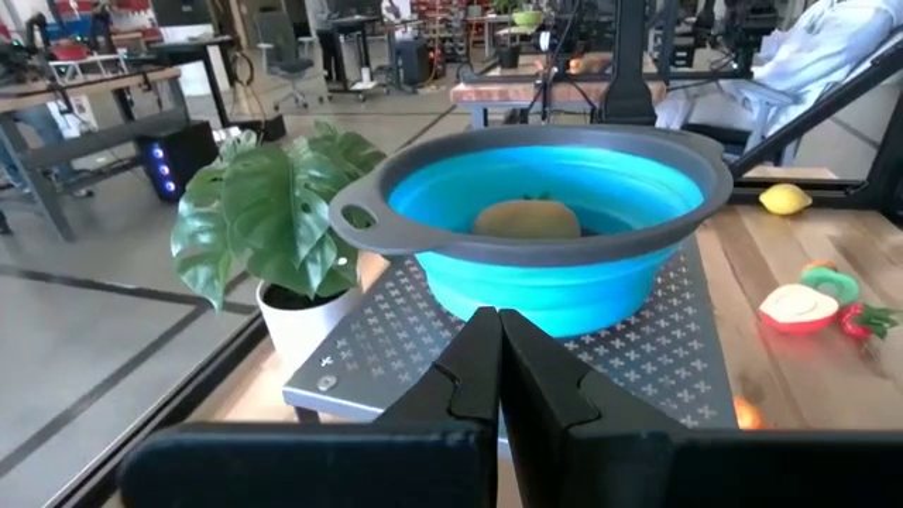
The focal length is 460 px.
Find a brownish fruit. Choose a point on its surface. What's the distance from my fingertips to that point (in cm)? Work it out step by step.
Where the fingertips would meet: pixel (497, 338), depth ≈ 11.0 cm
Brownish fruit: pixel (522, 218), depth ≈ 28.0 cm
Ahead = object depth - fingertip depth = 28.0 - 11.0 = 17.0 cm
Right of the fingertips ≈ 3.1 cm
Down from the fingertips ≈ -4.4 cm
Straight-line distance = √(ahead² + right² + down²) = √(17.0² + 3.1² + (-4.4)²) = 17.8 cm
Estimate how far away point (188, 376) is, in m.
0.42
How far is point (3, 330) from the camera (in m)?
1.98
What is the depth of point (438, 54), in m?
4.98
